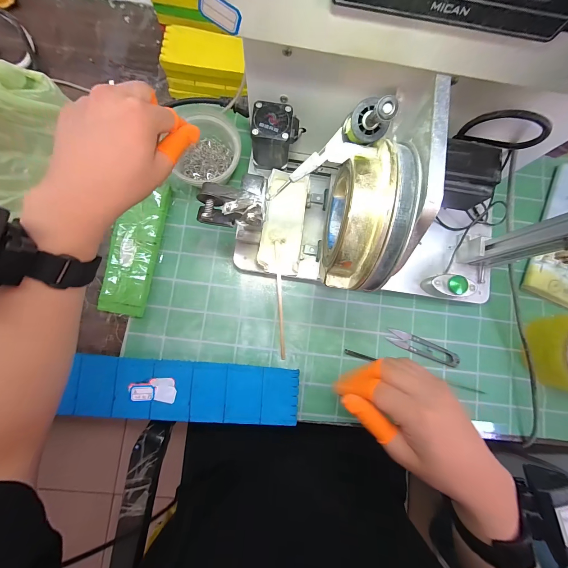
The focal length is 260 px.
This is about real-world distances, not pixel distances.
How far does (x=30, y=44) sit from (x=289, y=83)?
0.398 metres

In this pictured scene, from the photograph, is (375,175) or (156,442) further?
(156,442)

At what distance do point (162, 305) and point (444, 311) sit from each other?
1.268 feet

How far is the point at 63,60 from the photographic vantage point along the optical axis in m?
0.374

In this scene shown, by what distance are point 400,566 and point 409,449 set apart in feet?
0.539

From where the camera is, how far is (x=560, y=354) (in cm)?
32.2

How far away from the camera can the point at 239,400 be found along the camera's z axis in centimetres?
31.7

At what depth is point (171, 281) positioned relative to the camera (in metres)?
0.348

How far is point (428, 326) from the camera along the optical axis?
36.5cm

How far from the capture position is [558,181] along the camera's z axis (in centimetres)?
39.1

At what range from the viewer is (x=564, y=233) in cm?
23.7

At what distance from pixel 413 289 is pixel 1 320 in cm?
41.6

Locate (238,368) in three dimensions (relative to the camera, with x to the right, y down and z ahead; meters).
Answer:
(-0.057, 0.104, 0.323)

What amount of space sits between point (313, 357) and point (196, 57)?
422 mm

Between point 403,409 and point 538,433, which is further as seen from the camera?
point 538,433

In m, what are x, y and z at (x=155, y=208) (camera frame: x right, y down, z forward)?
(-0.171, -0.101, 0.348)

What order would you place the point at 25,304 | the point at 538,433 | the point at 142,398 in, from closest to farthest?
the point at 25,304 → the point at 142,398 → the point at 538,433

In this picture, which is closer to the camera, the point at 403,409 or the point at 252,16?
the point at 252,16

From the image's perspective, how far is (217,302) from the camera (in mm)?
352

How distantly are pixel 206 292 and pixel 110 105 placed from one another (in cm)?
21.3

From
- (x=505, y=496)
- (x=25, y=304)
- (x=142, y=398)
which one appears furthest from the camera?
(x=142, y=398)

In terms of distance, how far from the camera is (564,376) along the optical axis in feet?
1.049

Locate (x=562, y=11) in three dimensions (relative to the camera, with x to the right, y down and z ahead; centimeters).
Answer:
(15.5, -15.2, 14.6)
